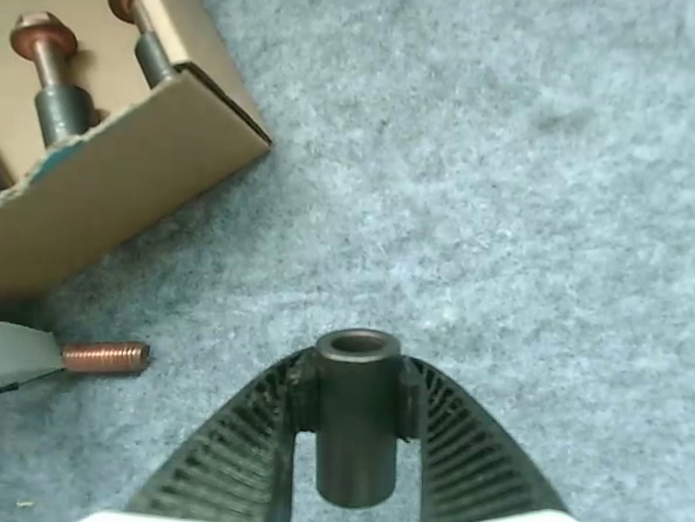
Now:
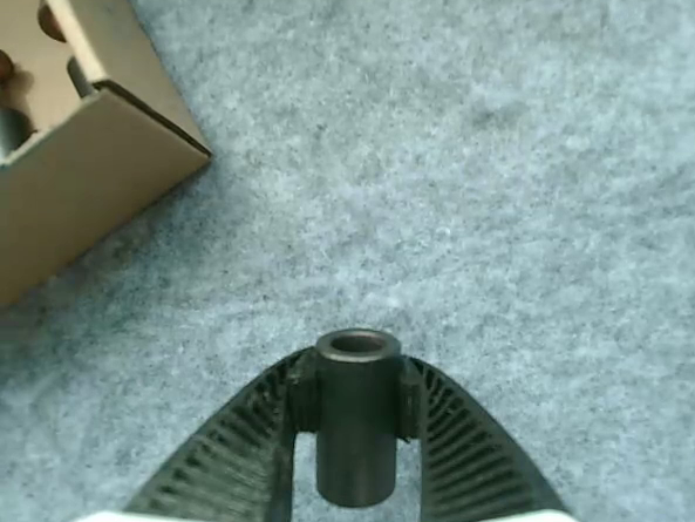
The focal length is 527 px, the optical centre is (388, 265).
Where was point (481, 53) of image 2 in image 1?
[551, 57]
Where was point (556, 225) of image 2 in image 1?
[620, 234]
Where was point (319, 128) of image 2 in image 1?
[382, 123]
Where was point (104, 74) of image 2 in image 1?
[187, 56]
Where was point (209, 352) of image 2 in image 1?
[260, 339]
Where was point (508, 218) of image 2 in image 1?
[570, 224]
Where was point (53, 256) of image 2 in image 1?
[110, 234]
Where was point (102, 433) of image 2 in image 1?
[153, 411]
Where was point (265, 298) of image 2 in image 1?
[319, 289]
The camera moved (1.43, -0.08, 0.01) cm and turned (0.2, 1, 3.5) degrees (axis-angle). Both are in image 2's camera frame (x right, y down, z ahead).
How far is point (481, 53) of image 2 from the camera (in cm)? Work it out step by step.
Match in image 1: (551, 57)
Lens distortion: small
With the camera's turn undone = (551, 57) rotated by (-0.2, -1, -3.5) degrees = (528, 51)
Shift in x = 528 − 481 = 47 px
Pixels from centre = 528 − 388 = 140 px
Depth = (focal length × move right − pixels from centre × move ahead) / shift = (527 × 1.43 − 140 × 0.01) / 47 = (753.61 − 1.4) / 47 = 752.21 / 47 = 16.0 cm
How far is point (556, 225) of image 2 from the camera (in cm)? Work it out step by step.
Match in image 1: (620, 234)
Lens distortion: small
With the camera's turn undone = (620, 234) rotated by (-0.2, -1, -3.5) degrees = (607, 222)
Shift in x = 607 − 556 = 51 px
Pixels from centre = 607 − 388 = 219 px
Depth = (focal length × move right − pixels from centre × move ahead) / shift = (527 × 1.43 − 219 × 0.01) / 51 = (753.61 − 2.19) / 51 = 751.42 / 51 = 14.7 cm
